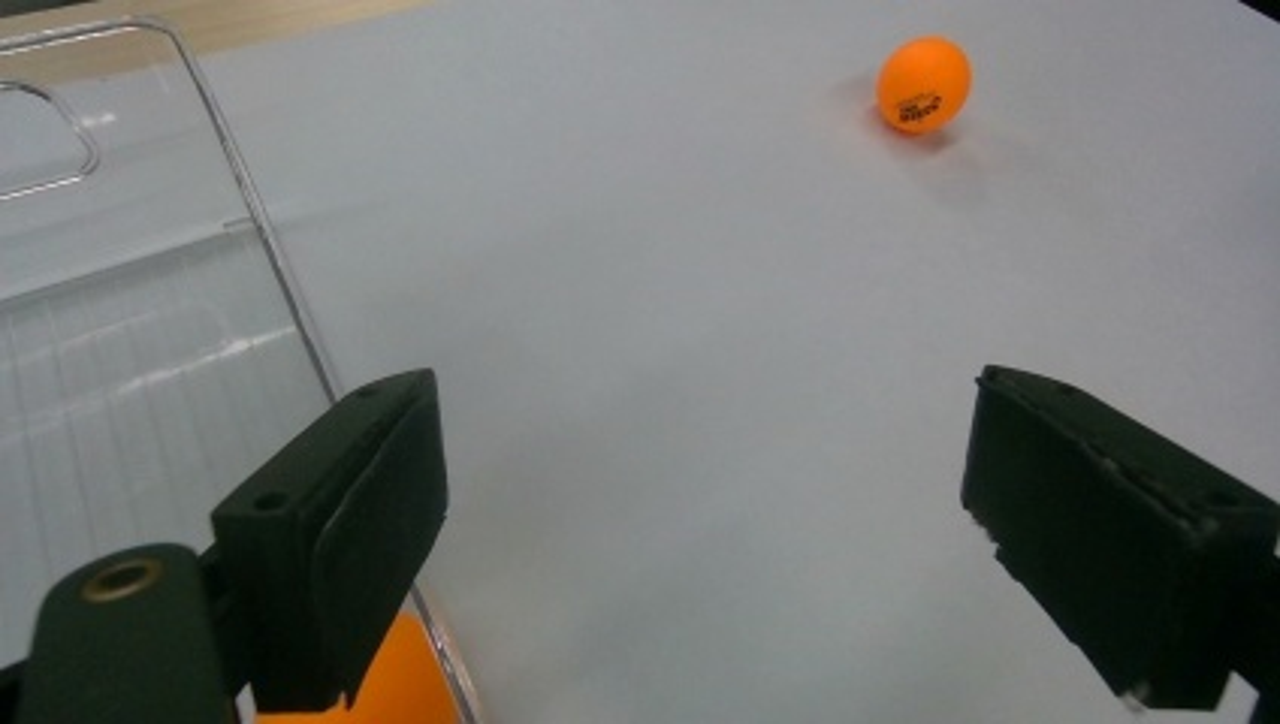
<question>would the ball near (922, 85) be more than 2.6 centimeters across</question>
<answer>yes</answer>
<question>What distance separates the ball near (922, 85) from the camera?</question>
<answer>28.2 centimeters</answer>
